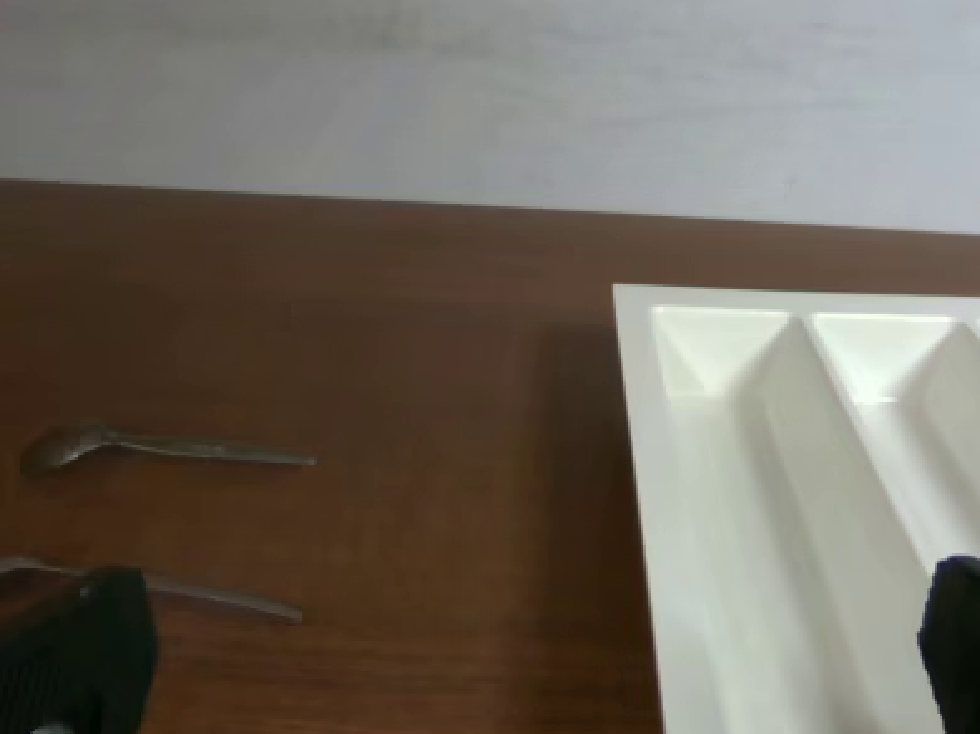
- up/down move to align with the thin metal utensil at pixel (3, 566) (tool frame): 150mm down
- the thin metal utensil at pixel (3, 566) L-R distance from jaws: 207mm left
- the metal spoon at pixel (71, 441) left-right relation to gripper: left
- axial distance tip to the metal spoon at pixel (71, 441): 238mm
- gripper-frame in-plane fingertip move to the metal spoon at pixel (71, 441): 218mm left and 143mm down
